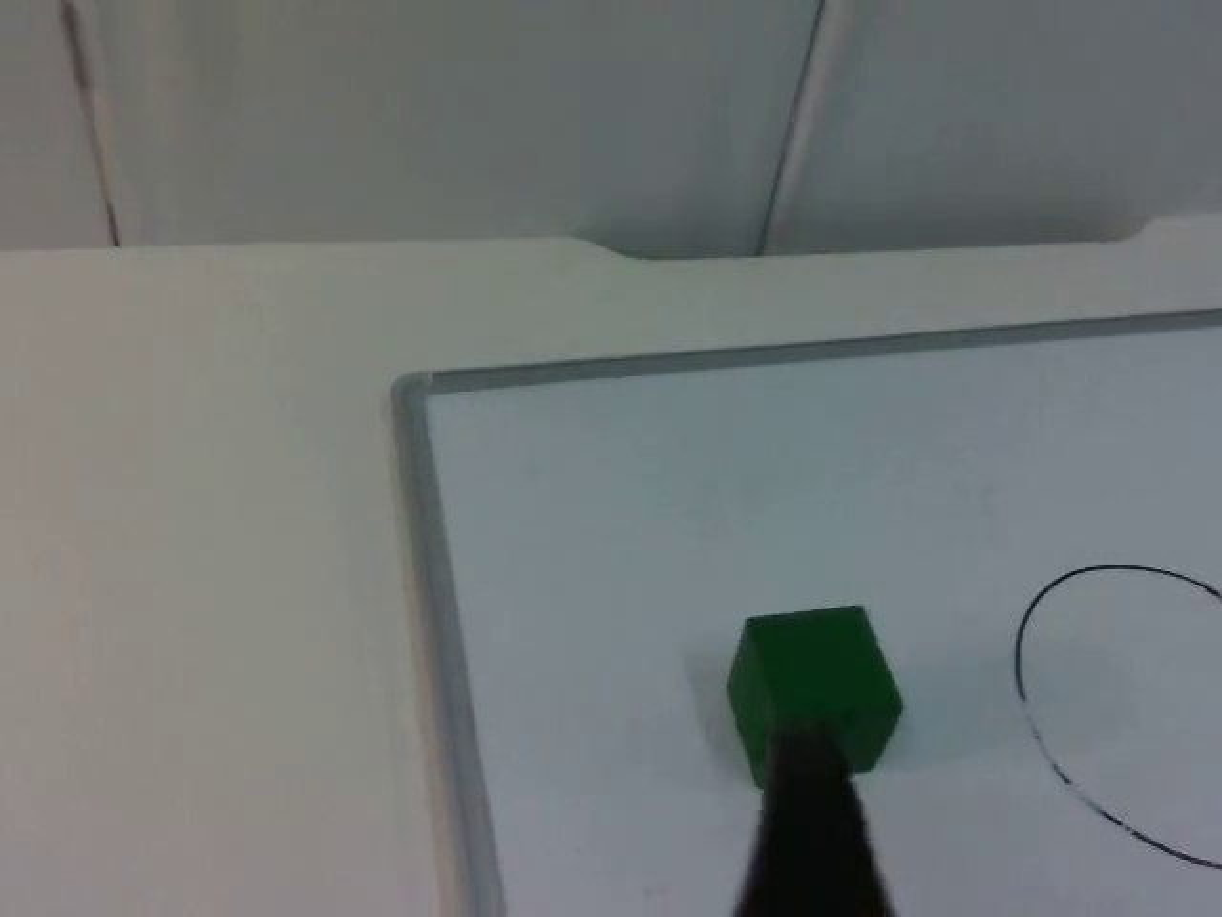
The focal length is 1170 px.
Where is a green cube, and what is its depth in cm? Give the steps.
Pixel: (808, 667)
Endpoints: (732, 705), (894, 681)
Apparent span = sqrt((894 - 732)**2 + (705 - 681)**2) = 164 px
Physical span ~ 6.7 cm
Distance from the camera = focal length * physical span / apparent span = 1170 * 6.7 / 164 = 47.8 cm
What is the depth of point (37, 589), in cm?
49.2
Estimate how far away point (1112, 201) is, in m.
0.81
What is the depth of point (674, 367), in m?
0.63
